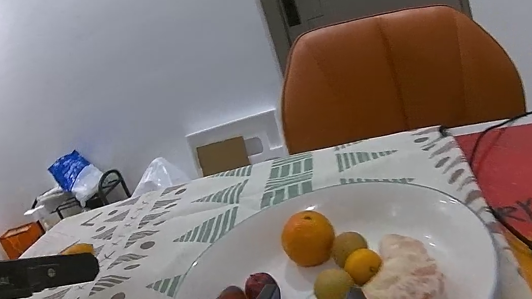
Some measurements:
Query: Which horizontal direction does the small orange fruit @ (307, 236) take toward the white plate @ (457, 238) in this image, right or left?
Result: right
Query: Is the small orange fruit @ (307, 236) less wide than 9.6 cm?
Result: yes
